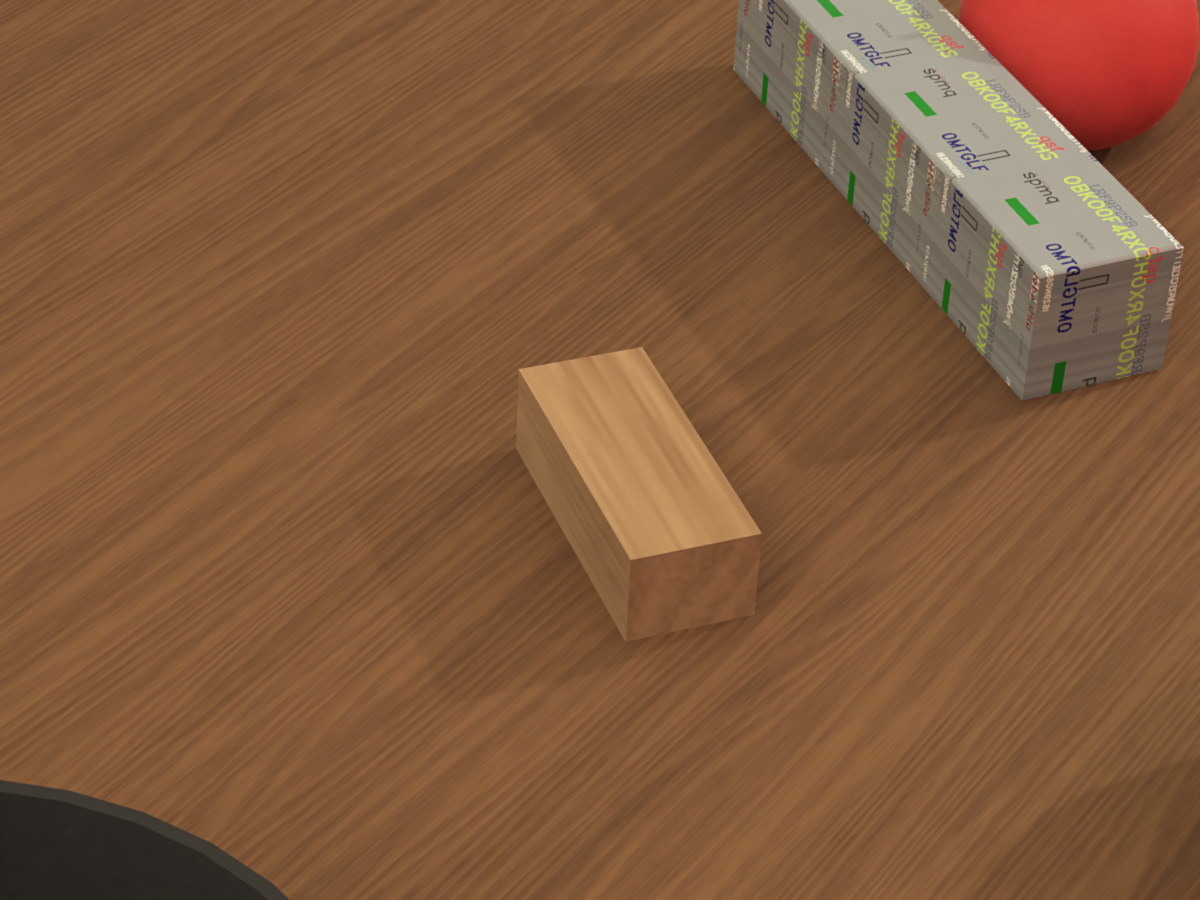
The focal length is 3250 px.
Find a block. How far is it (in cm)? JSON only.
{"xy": [637, 494], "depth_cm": 77.4}
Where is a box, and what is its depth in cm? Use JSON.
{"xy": [969, 186], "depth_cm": 86.1}
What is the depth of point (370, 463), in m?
0.820
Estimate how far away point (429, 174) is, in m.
0.930
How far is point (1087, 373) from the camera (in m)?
0.856
